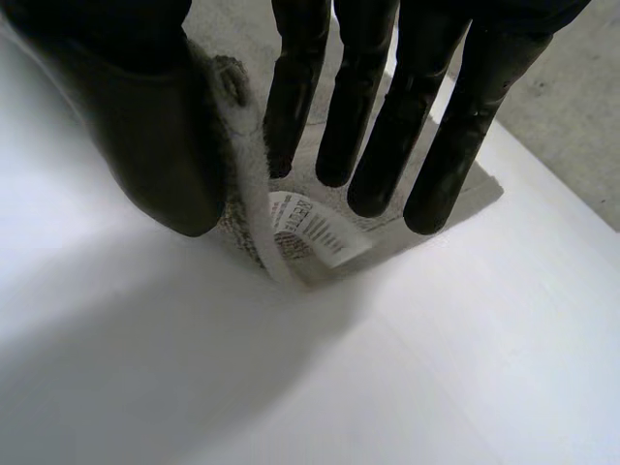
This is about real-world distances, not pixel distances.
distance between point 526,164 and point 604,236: 14.0 cm.
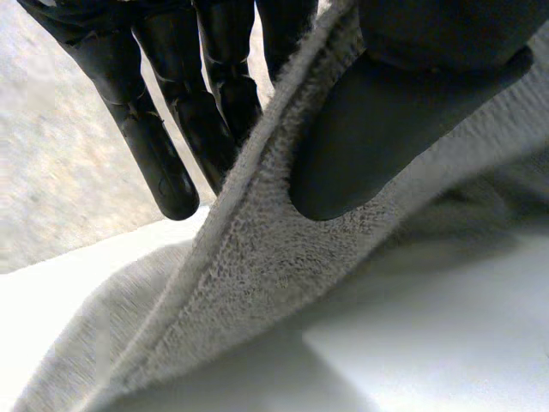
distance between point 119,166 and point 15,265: 21.4 cm.
